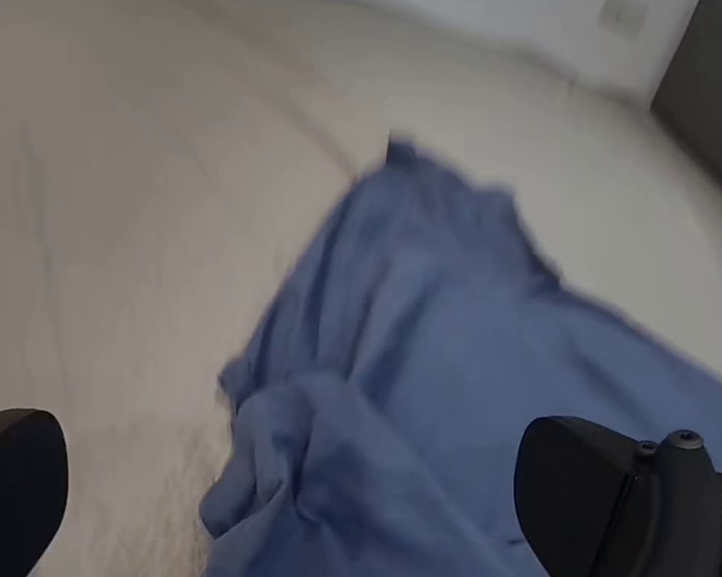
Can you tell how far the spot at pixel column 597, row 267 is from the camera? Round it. Roughly 0.46 m.
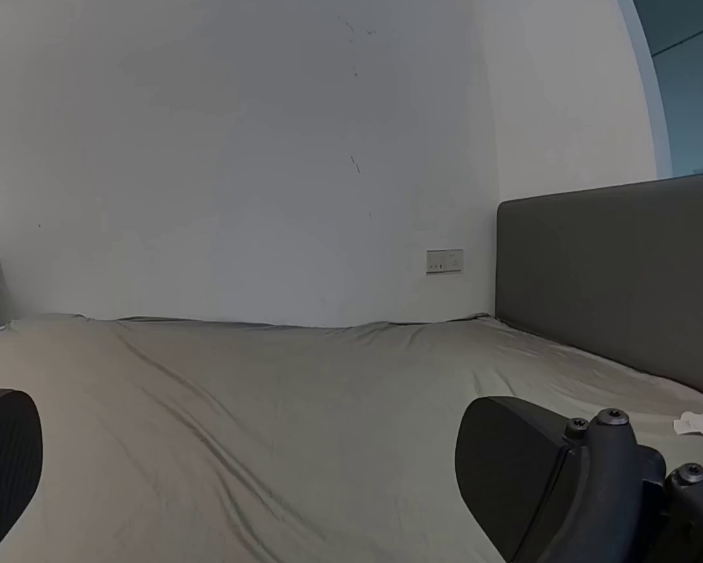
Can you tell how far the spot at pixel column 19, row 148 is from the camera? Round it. Roughly 1.09 m.
